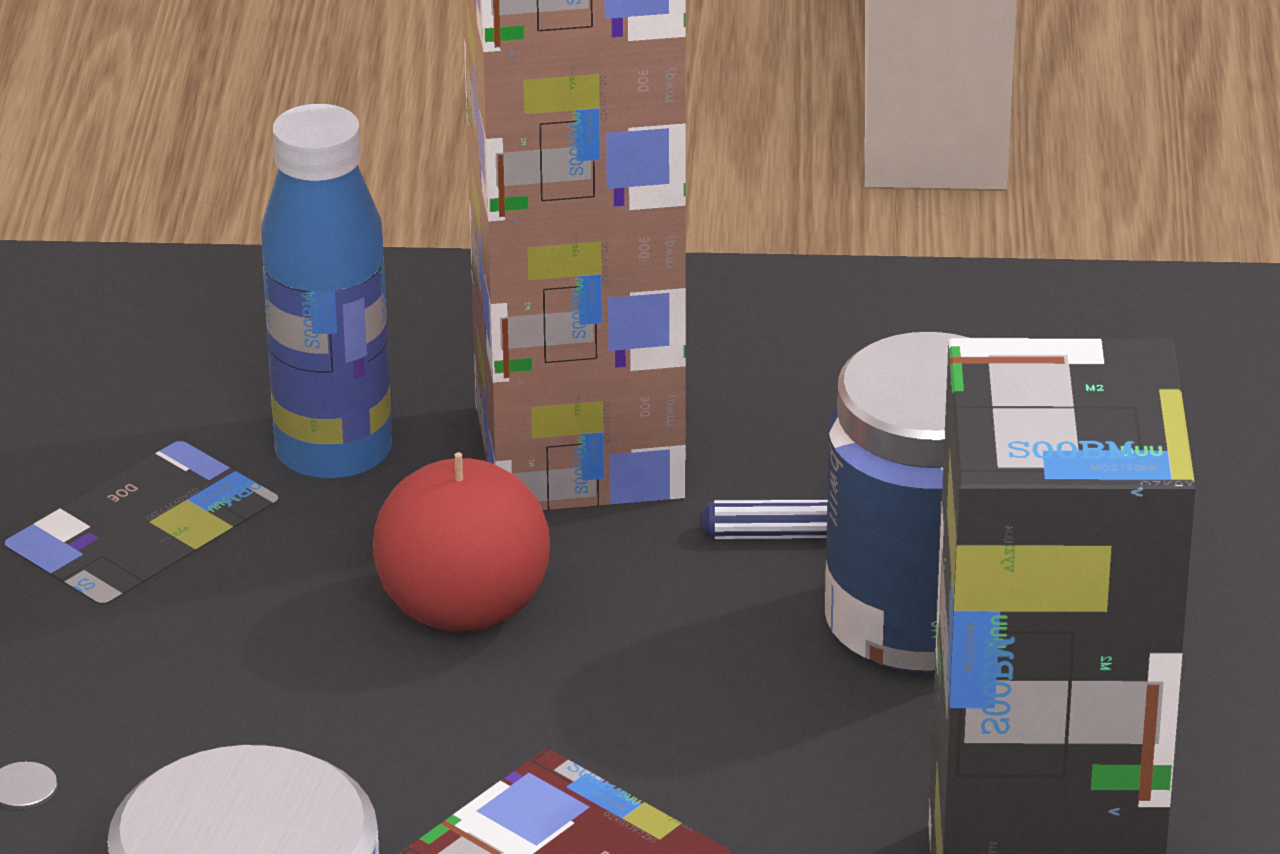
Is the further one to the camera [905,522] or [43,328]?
[43,328]

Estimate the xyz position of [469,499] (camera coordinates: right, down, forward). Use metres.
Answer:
(-0.058, 0.025, 1.541)

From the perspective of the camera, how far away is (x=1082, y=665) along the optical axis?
4.421ft

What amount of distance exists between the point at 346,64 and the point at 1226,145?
691mm

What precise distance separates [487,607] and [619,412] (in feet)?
0.333

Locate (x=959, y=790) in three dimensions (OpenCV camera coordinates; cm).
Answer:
(9.7, 11.0, 137.6)

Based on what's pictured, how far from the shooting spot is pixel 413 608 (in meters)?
1.550

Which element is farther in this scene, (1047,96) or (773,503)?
(1047,96)

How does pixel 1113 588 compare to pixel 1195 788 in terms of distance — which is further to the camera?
pixel 1195 788

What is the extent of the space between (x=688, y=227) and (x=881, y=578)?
1864mm

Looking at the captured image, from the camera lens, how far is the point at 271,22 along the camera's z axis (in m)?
3.628

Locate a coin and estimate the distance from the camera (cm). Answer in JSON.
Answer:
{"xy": [26, 785], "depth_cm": 150.1}

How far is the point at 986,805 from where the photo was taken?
4.525ft

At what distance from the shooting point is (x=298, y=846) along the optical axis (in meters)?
1.424

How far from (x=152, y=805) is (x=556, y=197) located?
26.0cm

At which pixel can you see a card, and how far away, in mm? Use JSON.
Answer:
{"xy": [141, 522], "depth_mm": 1622}

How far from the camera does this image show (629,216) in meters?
1.560

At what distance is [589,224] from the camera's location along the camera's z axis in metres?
1.560

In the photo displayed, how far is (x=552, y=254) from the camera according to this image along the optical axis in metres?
1.565
